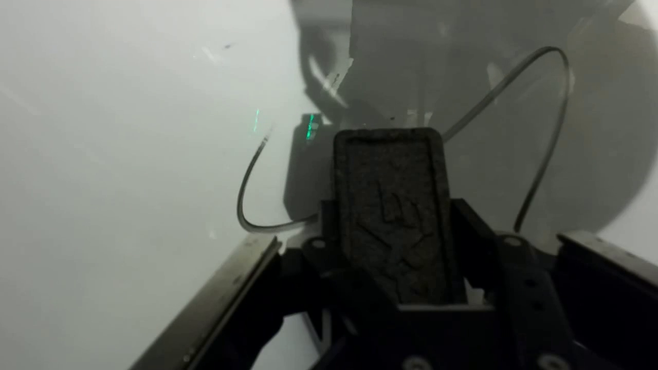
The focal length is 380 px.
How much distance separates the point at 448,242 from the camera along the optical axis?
14.7cm

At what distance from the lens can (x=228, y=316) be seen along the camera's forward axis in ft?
0.296

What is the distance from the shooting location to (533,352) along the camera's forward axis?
0.073 meters

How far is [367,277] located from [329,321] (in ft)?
0.057

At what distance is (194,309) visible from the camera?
92 millimetres

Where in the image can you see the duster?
(387,159)

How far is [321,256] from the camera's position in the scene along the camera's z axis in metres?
0.116

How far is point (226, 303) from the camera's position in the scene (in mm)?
94

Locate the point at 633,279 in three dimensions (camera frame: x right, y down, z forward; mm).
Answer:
(84, 26, 104)

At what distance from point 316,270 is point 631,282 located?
0.087 meters

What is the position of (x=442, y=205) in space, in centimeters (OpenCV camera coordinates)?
(4.7, 0.8, 15.4)

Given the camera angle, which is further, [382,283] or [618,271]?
[382,283]

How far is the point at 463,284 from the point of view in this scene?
14.1 cm

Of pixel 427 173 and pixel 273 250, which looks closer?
pixel 273 250

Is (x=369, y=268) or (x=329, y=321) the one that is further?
(x=369, y=268)

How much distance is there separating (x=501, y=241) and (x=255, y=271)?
81 millimetres

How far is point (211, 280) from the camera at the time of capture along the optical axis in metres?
0.103

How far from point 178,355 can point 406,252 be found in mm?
92
